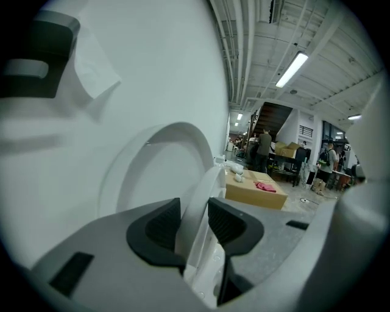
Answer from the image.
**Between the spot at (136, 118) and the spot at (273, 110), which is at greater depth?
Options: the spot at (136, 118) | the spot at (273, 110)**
the spot at (273, 110)

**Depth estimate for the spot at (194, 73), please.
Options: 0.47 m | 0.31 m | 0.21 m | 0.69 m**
0.47 m

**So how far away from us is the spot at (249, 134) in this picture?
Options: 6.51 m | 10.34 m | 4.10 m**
4.10 m

